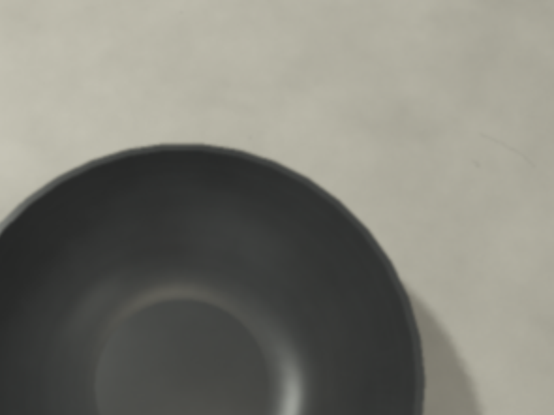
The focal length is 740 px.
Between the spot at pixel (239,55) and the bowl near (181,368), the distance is 15.9 cm.
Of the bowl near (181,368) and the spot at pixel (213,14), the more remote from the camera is the spot at pixel (213,14).
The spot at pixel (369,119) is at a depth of 35.5 cm.
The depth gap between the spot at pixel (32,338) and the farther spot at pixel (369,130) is 7.2 cm.
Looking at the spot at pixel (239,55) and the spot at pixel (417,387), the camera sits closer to the spot at pixel (417,387).
